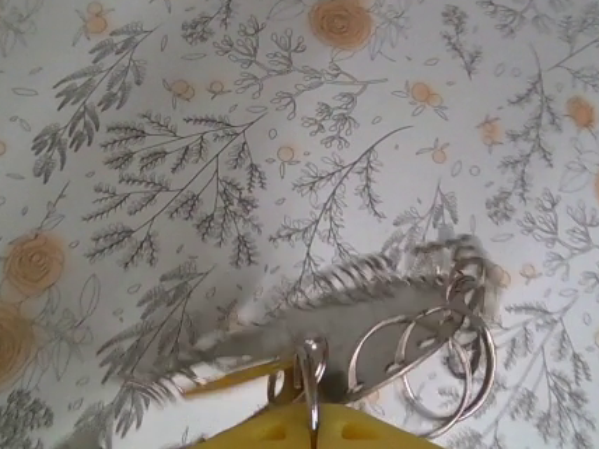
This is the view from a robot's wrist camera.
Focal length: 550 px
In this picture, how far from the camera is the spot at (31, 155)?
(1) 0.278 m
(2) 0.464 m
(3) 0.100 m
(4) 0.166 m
(1)
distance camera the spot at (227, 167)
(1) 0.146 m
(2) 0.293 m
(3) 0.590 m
(2)
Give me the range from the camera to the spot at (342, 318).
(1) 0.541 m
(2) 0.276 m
(2)
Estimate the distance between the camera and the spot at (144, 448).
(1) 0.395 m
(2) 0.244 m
(2)
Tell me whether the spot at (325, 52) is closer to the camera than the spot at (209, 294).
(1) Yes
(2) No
(2)
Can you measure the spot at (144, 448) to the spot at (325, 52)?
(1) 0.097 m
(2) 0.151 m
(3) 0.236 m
(3)
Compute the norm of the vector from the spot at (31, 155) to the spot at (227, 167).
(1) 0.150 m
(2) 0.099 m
(2)
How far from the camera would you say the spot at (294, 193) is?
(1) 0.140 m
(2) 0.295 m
(2)
